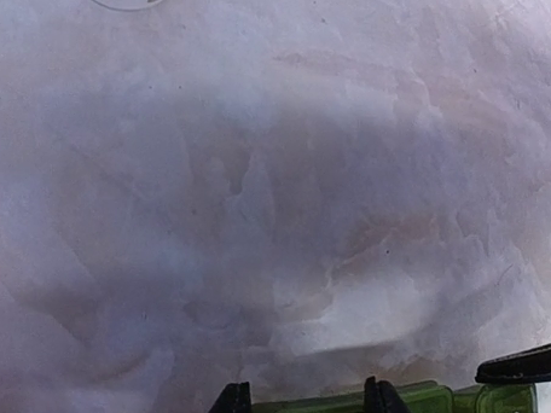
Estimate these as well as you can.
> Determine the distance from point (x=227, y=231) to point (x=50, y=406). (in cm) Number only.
6.7
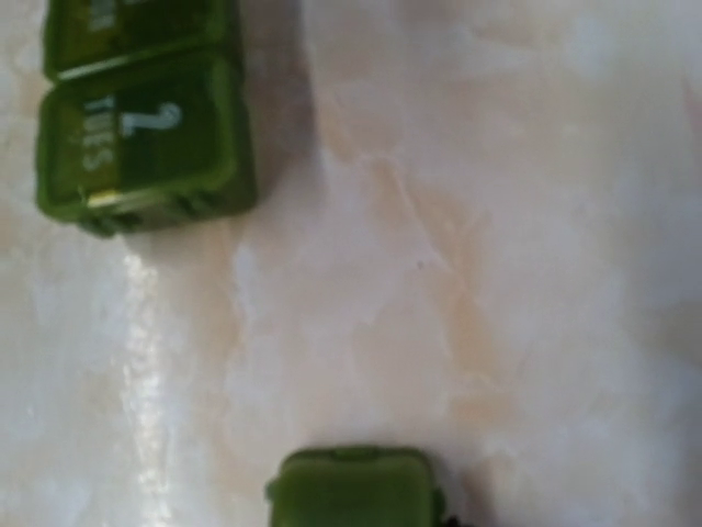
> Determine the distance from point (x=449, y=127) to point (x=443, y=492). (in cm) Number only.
7.4
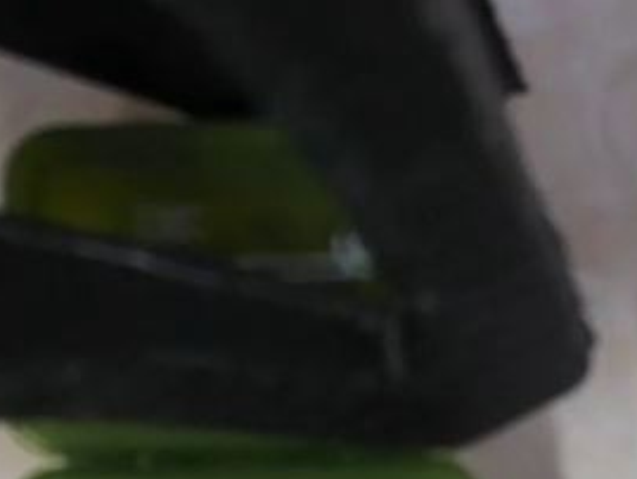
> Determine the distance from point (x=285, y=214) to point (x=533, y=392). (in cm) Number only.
2.8
